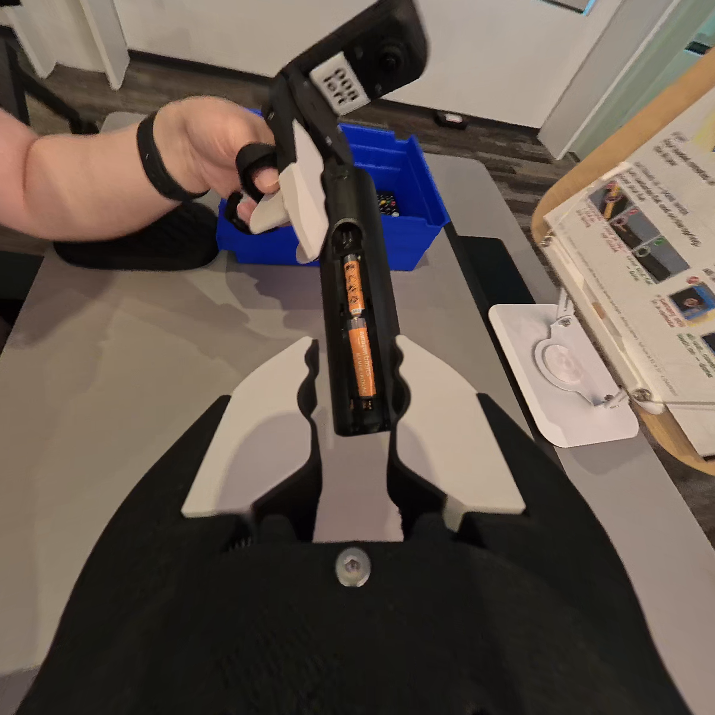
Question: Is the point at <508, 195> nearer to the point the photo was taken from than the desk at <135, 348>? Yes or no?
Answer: no

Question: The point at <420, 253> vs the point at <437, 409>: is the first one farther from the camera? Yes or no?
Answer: yes

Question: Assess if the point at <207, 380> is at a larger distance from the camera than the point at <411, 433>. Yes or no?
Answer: yes

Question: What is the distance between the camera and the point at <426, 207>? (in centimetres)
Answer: 43.8 centimeters

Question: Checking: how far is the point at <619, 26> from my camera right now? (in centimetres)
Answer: 218.9 centimeters

